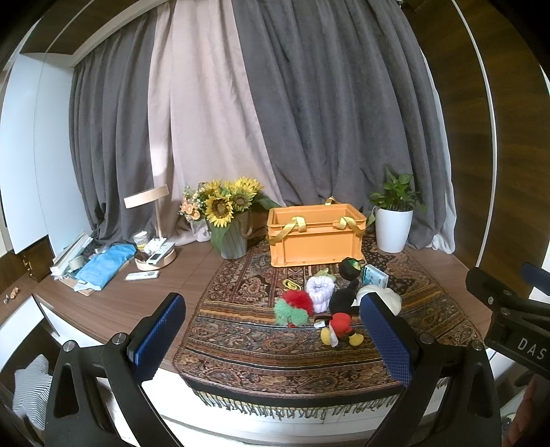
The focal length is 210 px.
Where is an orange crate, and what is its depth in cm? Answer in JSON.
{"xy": [308, 235], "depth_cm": 60.9}
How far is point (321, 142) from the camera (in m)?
0.704
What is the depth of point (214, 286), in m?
0.586
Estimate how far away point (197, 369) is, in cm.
32.3
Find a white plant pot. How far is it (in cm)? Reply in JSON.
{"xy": [392, 224], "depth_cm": 61.6}
